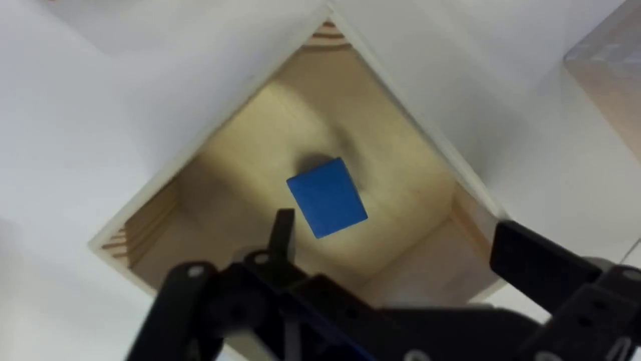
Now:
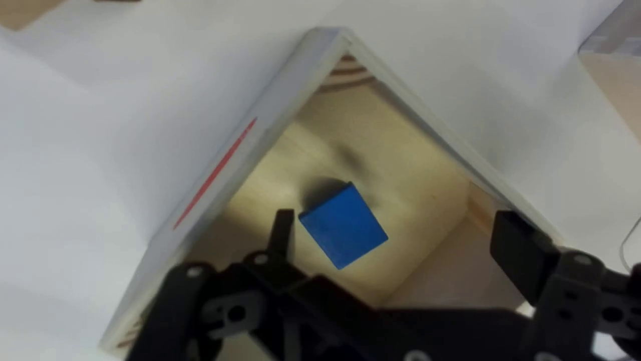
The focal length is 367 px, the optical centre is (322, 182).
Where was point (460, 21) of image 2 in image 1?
[448, 22]
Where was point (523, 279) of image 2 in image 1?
on the gripper
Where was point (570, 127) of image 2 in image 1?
[558, 134]
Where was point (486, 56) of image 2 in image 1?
[472, 56]
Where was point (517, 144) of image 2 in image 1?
[502, 144]
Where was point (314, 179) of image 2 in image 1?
[304, 147]
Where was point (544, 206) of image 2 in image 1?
[529, 211]
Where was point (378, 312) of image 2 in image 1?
on the gripper
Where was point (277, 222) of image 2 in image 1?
on the gripper
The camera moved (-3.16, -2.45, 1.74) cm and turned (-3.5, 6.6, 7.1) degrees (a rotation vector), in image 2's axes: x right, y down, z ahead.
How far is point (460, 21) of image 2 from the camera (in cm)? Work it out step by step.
Match in image 1: (448, 22)
Lens distortion: small
Corrected for the turn = (448, 22) rotated by (3.5, -6.6, -7.1) degrees = (384, -12)
Shift in x = 384 − 460 = -76 px
Pixels from centre = 384 − 322 = 62 px
Depth = (focal length × move right − pixels from centre × move ahead) ÷ shift = (367 × (-3.16) − 62 × 1.74) ÷ (-76) = (-1159.72 − 107.88) ÷ (-76) = -1267.6 ÷ (-76) = 16.7 cm
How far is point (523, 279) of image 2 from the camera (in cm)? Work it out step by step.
Match in image 1: it moves with the camera, so can't triangulate
Estimated depth ≈ 13.7 cm
